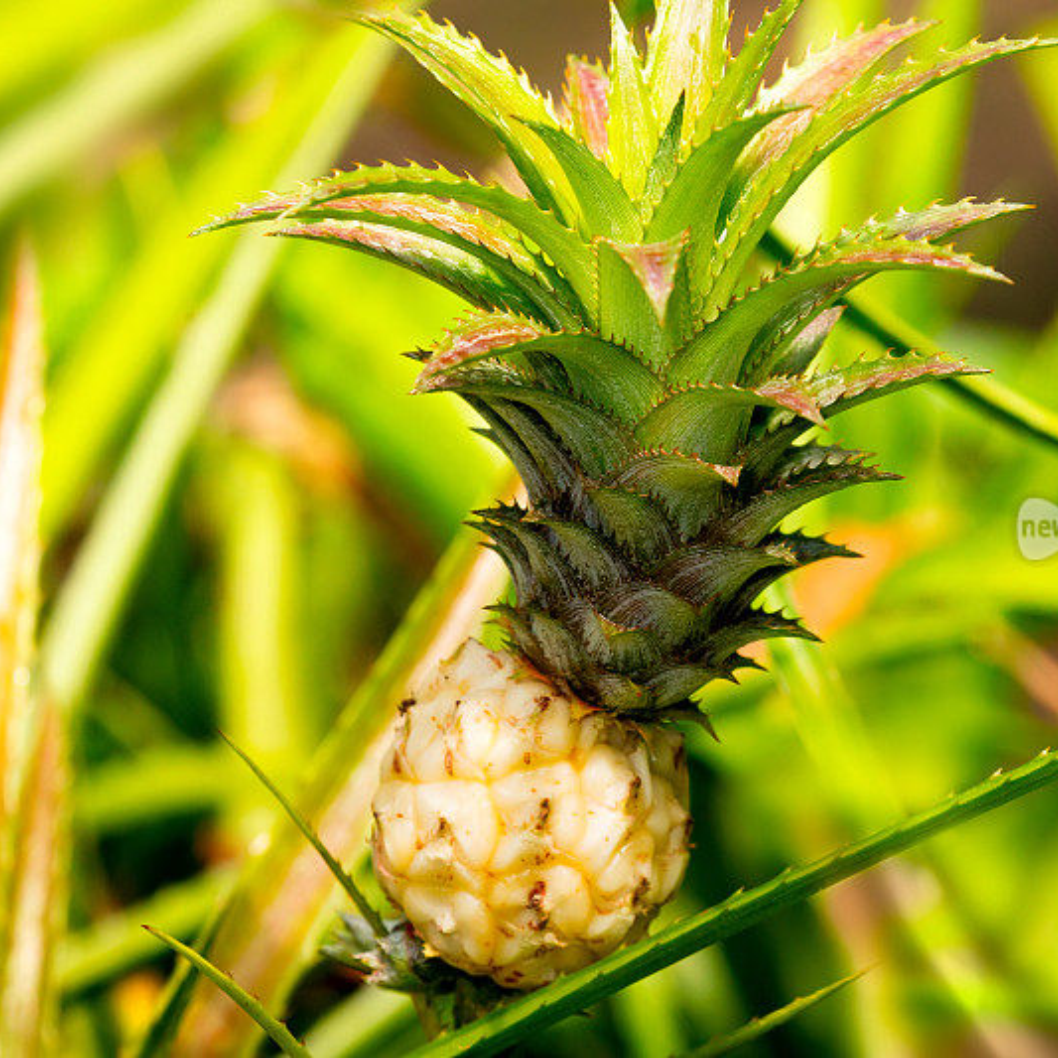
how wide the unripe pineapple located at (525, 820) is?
~2.2 in
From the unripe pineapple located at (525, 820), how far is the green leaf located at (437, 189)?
~4.4 in
